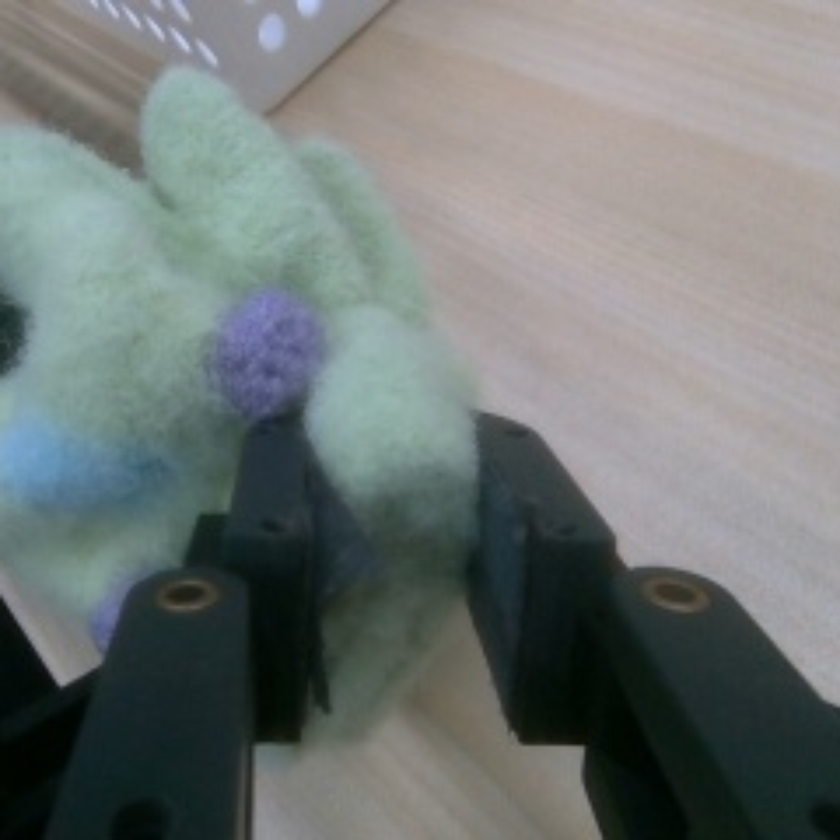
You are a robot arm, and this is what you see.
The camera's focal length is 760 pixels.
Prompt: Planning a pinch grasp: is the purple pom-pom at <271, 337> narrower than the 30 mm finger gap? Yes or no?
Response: yes

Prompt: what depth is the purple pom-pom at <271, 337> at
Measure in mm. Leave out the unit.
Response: 86

